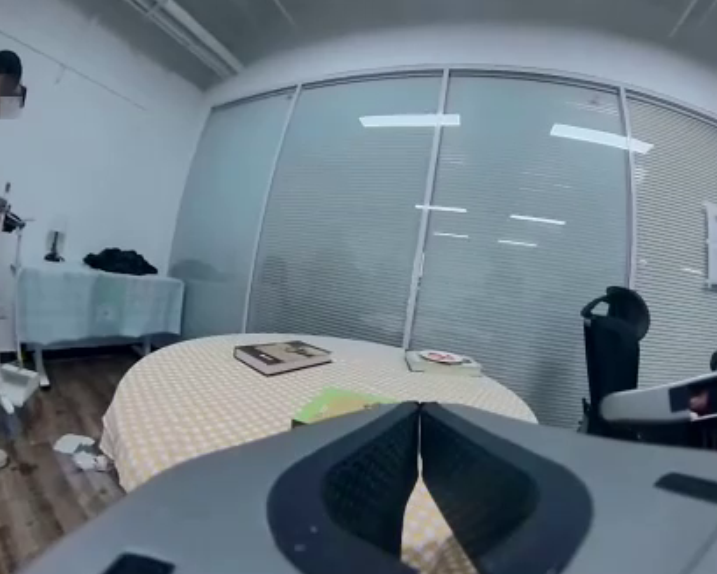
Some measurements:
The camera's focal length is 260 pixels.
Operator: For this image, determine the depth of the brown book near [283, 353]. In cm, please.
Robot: 74.0 cm
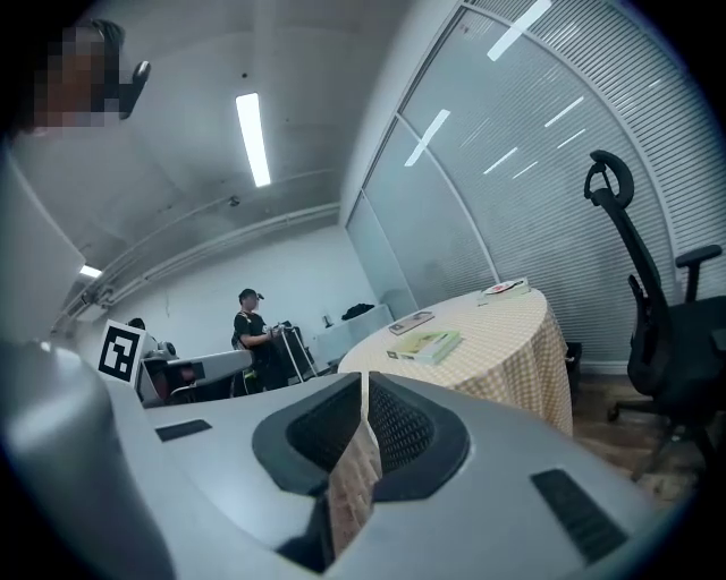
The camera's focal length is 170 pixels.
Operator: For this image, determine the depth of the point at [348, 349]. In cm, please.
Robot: 250.1 cm
